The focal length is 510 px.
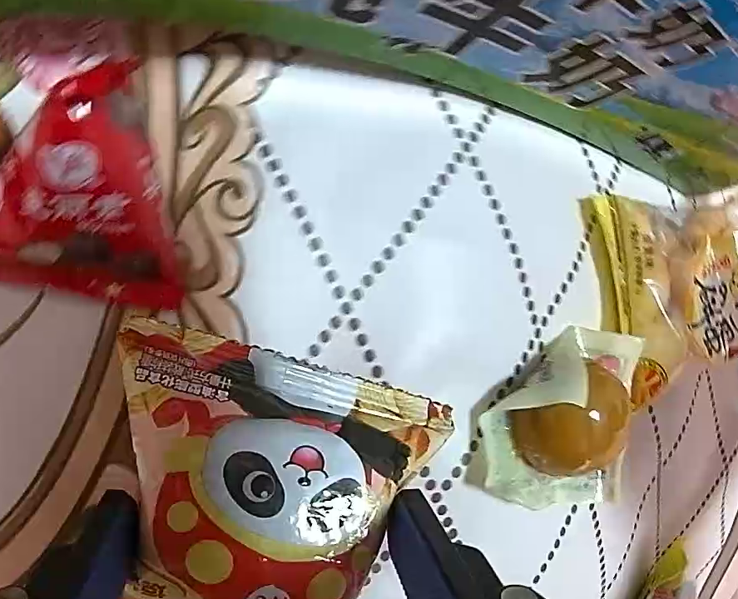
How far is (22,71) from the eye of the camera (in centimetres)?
11.3

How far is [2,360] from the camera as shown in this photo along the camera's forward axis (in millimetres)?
110

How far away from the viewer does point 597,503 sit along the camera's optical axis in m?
0.172

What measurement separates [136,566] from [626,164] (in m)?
0.236

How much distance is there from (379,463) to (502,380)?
0.067 meters

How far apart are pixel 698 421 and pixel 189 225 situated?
231 millimetres

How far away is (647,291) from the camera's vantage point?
181 millimetres

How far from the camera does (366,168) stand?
0.153 metres

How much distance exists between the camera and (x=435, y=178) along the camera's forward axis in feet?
0.531

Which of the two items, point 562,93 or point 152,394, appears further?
point 562,93

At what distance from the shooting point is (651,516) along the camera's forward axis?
0.186 metres

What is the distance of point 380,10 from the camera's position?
12.6 centimetres

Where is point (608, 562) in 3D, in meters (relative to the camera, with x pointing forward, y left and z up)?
(0.174, -0.105, -0.101)

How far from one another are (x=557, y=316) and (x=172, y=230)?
0.130 m

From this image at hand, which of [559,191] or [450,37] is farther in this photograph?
[559,191]

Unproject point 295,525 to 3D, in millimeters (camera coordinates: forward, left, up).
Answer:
(98, 14, -47)

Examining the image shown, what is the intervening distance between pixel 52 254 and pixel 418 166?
0.112 m

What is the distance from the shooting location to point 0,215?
111 millimetres

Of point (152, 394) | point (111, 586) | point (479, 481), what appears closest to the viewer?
point (111, 586)

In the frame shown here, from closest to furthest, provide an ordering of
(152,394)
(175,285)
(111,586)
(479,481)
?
(111,586)
(152,394)
(175,285)
(479,481)

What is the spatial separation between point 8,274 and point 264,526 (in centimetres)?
9.4

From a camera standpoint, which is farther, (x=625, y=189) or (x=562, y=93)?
(x=625, y=189)

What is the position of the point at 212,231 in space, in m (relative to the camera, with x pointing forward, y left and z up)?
(0.134, 0.042, 0.019)
